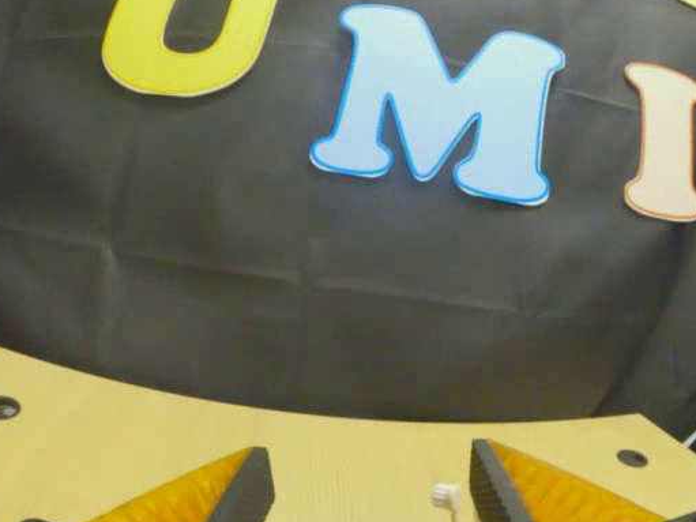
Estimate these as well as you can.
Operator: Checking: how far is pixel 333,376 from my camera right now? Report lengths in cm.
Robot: 74.4
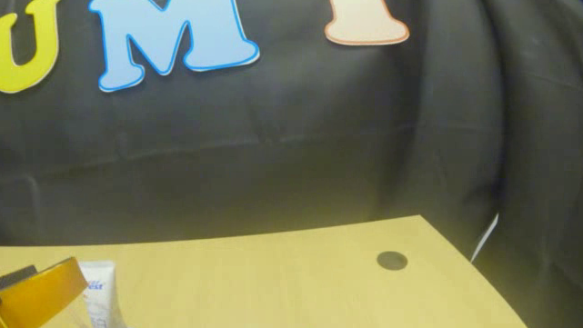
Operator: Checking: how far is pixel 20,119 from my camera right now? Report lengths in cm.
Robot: 53.3
